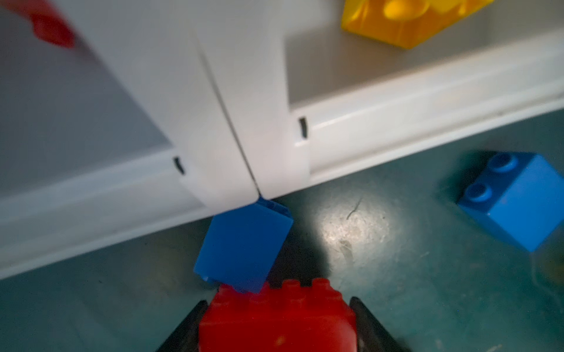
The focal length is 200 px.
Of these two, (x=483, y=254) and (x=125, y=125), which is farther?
(x=483, y=254)

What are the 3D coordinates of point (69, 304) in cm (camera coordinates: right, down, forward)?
(-11.0, 5.5, 10.3)

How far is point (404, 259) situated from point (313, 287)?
59 mm

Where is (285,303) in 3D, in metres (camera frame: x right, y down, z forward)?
(0.003, 0.043, 0.083)

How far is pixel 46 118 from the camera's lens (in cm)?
8.0

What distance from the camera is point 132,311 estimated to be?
10.7cm

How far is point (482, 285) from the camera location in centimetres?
12.2

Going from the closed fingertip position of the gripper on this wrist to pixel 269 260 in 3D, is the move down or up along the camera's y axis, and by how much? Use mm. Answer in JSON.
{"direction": "up", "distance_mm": 23}

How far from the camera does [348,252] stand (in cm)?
10.9

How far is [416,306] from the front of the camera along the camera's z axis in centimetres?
12.2

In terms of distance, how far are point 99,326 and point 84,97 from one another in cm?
11.0

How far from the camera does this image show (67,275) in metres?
0.099

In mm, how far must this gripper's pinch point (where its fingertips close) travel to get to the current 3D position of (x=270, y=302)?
13

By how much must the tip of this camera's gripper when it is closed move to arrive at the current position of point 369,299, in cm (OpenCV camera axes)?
(5.5, 0.9, 2.4)

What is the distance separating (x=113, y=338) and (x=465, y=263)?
207 millimetres

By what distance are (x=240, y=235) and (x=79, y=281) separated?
3.58 inches

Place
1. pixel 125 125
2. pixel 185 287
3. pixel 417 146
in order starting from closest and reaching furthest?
pixel 417 146, pixel 125 125, pixel 185 287

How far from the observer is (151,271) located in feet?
0.334

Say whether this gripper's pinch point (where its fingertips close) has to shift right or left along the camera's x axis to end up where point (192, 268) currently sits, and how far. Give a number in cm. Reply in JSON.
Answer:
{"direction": "left", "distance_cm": 4.4}

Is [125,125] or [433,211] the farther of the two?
[433,211]

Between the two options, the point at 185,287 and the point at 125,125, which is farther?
the point at 185,287

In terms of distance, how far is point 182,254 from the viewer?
0.101 metres

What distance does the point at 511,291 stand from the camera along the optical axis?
0.125 metres

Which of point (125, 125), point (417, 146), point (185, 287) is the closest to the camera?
point (417, 146)

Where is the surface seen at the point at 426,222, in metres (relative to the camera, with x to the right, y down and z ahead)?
(0.081, 0.015, 0.108)

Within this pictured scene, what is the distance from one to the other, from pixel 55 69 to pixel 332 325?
0.461 feet

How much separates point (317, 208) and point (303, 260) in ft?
0.092
